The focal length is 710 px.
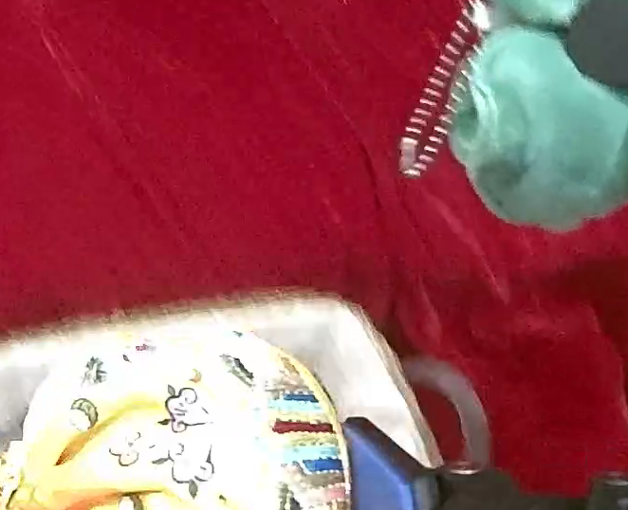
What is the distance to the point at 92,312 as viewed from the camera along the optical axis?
0.987ft

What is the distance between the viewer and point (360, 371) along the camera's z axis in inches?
11.46

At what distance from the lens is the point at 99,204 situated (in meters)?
0.34

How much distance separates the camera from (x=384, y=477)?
0.12 m

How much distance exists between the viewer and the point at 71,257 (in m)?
0.32

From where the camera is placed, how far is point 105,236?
32.8 cm
